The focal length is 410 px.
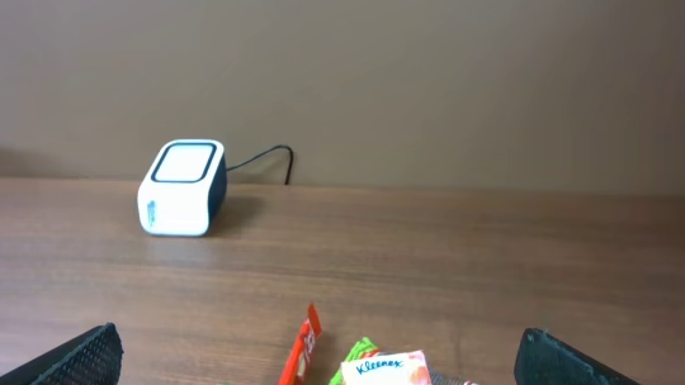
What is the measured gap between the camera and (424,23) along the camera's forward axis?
1.763ft

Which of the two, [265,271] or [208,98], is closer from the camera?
[265,271]

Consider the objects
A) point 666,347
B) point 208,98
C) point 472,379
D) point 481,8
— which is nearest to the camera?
point 472,379

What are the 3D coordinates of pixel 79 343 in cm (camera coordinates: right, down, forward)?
(-5.2, 3.0, 7.7)

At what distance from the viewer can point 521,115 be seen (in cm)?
58.1

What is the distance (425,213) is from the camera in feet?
1.794

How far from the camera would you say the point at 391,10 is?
1.748 ft

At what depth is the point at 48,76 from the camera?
596 mm

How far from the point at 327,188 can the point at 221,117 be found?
19.2 cm

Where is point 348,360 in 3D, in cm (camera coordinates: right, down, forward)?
(0.4, 12.9, 31.4)

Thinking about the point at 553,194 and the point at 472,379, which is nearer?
the point at 472,379

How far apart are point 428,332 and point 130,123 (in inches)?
21.06

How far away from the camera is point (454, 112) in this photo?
0.584 meters

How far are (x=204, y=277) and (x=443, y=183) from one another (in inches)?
14.84

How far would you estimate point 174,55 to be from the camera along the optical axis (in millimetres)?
573

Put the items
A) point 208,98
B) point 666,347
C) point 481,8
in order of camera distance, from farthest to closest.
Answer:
point 208,98, point 481,8, point 666,347

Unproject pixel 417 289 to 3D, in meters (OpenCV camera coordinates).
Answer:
(0.073, 0.095, 0.405)

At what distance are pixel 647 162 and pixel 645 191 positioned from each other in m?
0.046

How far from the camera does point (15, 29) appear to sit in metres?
0.570

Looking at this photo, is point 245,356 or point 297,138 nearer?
point 245,356

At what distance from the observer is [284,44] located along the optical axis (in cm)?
55.9

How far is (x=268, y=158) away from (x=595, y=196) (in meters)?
0.471

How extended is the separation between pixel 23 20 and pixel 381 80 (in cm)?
52.1
